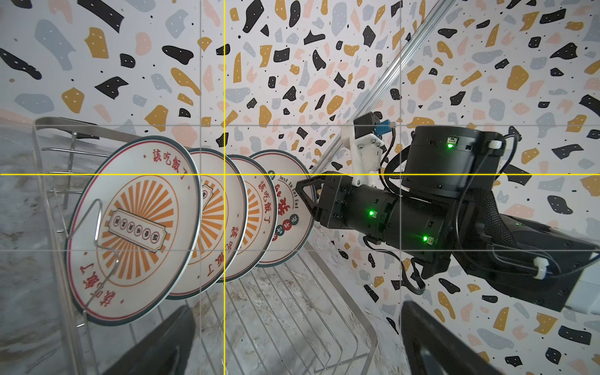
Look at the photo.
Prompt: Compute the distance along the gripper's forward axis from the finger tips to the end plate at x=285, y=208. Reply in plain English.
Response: About 26.4cm.

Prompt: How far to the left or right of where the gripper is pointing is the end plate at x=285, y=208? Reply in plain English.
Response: For the end plate at x=285, y=208: 1.4cm to the left.

